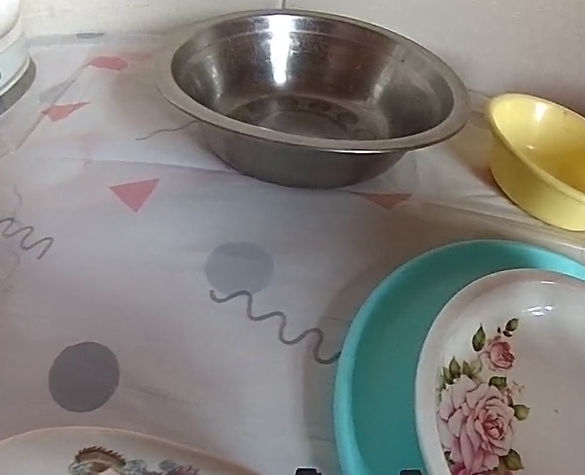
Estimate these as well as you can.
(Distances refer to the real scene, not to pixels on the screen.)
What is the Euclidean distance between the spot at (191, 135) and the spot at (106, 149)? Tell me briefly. Around 0.051 metres.
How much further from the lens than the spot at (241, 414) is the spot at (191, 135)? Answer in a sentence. The spot at (191, 135) is farther by 0.118 metres.
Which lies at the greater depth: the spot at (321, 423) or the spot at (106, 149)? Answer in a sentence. It's the spot at (106, 149).
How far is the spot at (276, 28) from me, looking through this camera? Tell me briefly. Maybe 0.324 metres.
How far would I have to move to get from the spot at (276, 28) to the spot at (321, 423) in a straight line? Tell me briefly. Looks like 0.259 metres.
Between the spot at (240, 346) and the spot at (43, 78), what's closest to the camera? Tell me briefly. Closer: the spot at (240, 346)
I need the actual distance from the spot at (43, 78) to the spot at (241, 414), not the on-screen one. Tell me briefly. Best guess: 0.311 metres.
